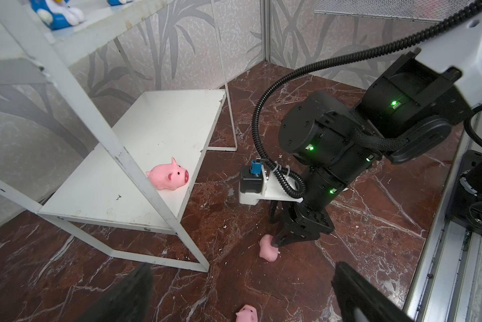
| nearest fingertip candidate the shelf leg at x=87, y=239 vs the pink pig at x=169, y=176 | The pink pig |
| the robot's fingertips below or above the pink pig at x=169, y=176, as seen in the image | Below |
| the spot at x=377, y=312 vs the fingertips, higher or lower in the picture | Lower |
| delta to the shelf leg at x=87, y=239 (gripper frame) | 265 mm to the left, 162 mm down, 177 mm forward |
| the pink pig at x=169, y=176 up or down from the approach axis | Down |
